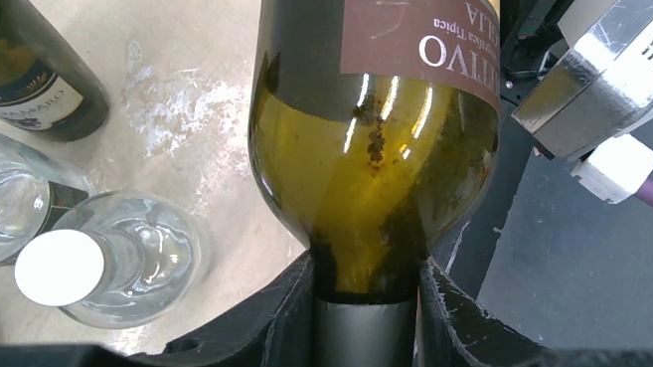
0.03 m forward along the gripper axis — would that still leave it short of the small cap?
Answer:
No
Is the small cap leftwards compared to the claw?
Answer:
Yes
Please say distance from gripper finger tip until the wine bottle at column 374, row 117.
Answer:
About 0.057 m
